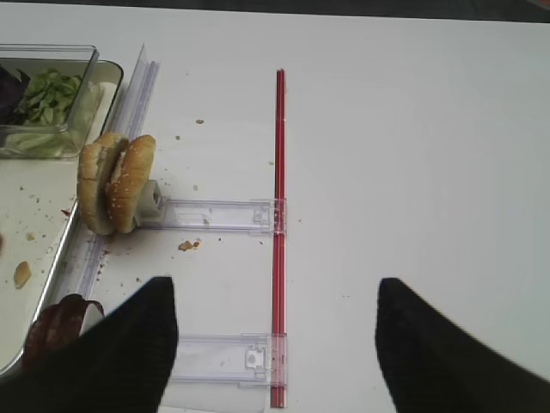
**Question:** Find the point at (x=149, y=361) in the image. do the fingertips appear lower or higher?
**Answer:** higher

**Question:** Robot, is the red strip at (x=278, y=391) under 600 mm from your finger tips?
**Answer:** yes

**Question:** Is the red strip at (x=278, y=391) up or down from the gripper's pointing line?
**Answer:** down

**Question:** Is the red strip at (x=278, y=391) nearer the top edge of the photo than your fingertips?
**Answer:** no

